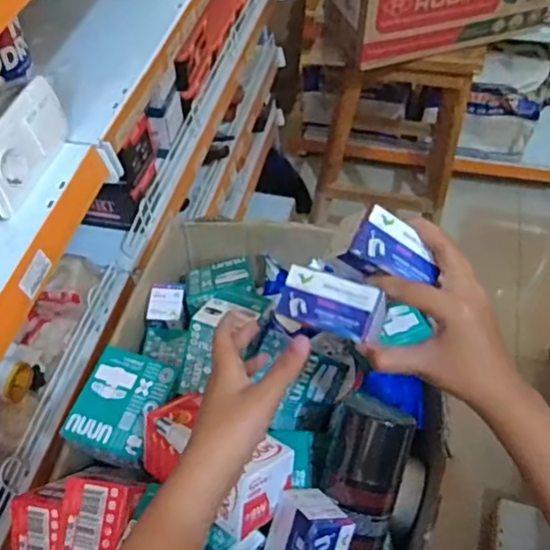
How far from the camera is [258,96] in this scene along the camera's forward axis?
60.48 inches

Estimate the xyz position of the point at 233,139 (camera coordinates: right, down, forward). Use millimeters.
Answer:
(-96, -289, 1325)

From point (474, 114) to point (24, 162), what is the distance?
1.807m

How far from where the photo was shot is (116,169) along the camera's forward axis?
0.719m

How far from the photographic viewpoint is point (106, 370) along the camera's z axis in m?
0.582

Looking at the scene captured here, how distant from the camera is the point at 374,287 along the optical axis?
0.443 metres

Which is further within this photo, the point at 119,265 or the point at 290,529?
the point at 119,265

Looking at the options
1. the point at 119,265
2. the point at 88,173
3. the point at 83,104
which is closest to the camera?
the point at 88,173

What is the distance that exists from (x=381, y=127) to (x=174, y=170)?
130.2 cm

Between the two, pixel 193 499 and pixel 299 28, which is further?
pixel 299 28

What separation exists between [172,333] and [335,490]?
303mm

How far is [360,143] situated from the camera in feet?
7.286

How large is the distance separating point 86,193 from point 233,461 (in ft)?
1.347

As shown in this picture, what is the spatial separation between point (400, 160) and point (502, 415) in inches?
75.33

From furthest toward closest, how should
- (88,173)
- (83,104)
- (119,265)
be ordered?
1. (119,265)
2. (83,104)
3. (88,173)

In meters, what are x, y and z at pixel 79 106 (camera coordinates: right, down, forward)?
(-0.249, -0.211, 0.756)

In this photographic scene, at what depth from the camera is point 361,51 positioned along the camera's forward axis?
139.5 cm

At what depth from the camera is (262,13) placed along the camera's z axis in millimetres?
1414

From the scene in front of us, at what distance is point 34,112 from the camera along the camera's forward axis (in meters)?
0.640

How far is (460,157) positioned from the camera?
7.366 ft

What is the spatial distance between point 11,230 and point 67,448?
9.28 inches

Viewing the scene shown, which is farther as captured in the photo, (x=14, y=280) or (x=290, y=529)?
(x=14, y=280)

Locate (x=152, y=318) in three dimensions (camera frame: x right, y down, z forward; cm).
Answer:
(-15.3, 5.4, 73.0)
